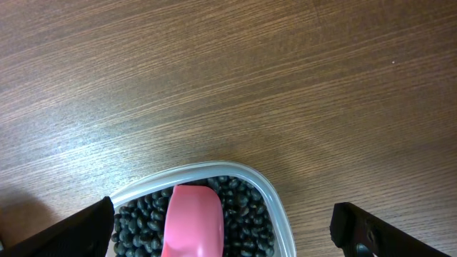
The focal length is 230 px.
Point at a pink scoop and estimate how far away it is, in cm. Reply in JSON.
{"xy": [194, 221], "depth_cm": 16.7}
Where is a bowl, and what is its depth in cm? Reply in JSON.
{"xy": [183, 174], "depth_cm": 17.6}
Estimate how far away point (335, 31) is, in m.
0.228
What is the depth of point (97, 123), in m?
0.265
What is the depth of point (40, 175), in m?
0.277
